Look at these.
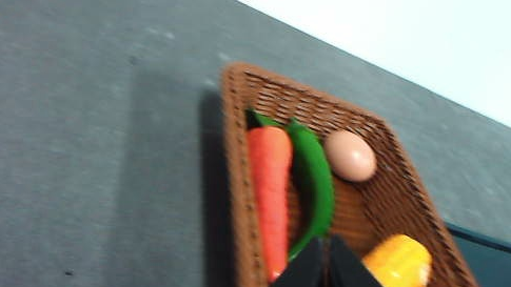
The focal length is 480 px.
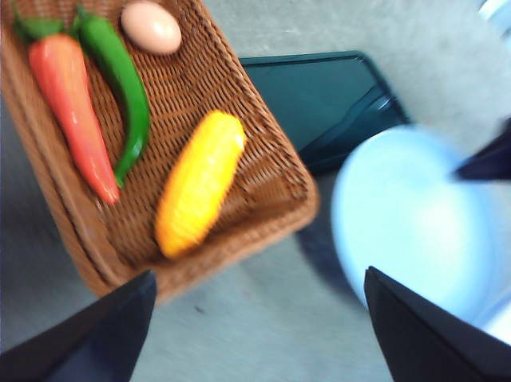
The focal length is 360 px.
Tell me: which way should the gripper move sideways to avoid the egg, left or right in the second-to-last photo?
Left.
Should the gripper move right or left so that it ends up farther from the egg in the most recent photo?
Right.
